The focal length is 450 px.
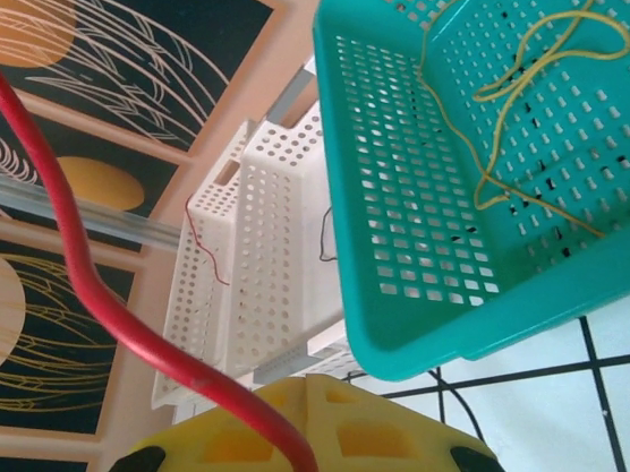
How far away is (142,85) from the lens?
0.61m

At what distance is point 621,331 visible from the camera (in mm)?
215

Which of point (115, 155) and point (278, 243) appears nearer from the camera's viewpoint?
point (278, 243)

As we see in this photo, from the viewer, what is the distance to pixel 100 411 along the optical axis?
772 mm

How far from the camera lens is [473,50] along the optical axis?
35.9 cm

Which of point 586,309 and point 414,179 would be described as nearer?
point 586,309

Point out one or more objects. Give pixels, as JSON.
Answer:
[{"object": "red cable", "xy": [83, 286]}]

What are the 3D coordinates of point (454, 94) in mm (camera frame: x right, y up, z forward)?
(111, 113, 359)

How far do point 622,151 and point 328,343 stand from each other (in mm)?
192

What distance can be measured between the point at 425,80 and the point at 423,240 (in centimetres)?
17.7

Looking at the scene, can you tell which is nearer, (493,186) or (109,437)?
(493,186)

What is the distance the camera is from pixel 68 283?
2.711ft

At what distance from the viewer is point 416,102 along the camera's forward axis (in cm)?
35.4

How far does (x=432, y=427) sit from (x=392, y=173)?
0.765ft

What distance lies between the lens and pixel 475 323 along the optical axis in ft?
0.52

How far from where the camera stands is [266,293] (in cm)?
46.3

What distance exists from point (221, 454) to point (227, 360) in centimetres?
35.1

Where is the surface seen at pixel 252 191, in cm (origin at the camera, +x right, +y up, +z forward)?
(-7.3, 5.1, 51.9)
